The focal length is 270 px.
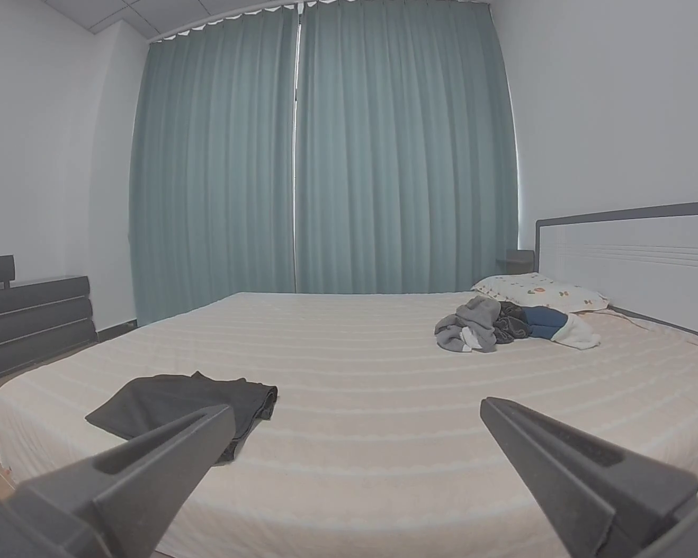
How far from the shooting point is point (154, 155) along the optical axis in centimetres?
200.4

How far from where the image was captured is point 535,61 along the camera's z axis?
1.278 metres

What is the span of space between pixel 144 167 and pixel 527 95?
3171 millimetres

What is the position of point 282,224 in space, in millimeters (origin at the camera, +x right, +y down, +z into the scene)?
(-495, -406, 1995)

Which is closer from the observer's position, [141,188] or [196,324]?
[196,324]

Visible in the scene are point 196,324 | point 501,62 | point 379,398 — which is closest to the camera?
point 379,398

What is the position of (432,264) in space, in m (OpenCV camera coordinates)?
(0.609, -0.100, 1.953)

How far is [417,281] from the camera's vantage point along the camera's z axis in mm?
1974

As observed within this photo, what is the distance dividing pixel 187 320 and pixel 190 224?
51.81 inches

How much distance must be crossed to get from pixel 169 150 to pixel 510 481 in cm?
282.6

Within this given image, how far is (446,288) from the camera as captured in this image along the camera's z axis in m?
1.965

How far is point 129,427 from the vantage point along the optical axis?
0.356 meters

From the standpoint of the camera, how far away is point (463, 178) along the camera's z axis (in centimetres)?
184.8

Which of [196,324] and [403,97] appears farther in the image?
[403,97]

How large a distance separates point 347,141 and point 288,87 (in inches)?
26.55

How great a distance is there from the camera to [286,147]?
6.271 feet

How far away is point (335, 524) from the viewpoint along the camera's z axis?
25.9 centimetres

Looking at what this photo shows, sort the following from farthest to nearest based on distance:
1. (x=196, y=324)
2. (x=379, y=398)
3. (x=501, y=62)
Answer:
(x=501, y=62), (x=196, y=324), (x=379, y=398)

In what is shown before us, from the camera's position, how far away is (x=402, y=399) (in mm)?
515

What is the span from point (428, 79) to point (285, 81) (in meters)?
1.116

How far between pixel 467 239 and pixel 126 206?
2.934 metres

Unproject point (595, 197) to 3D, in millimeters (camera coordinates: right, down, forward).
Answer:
(1224, -396, 1041)

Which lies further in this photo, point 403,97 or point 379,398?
point 403,97
